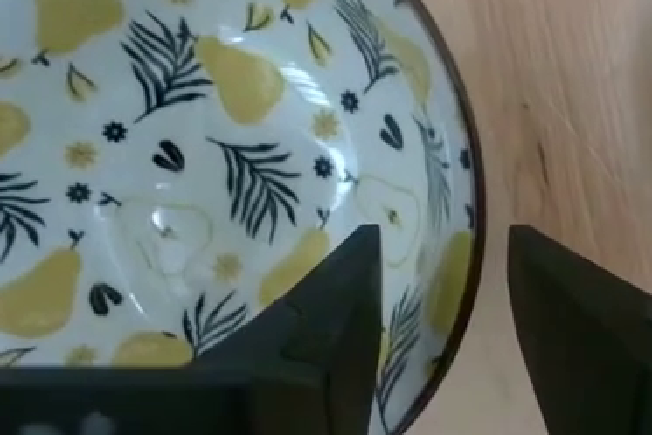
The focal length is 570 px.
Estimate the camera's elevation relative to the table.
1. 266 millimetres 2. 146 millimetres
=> 2
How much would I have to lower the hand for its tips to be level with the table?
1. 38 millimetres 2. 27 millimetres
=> 1
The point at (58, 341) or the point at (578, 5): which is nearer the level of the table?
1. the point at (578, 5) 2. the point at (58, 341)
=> 1
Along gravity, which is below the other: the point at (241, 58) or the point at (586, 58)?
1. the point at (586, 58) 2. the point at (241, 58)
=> 1
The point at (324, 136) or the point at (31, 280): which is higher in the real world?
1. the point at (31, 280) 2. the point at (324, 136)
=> 1
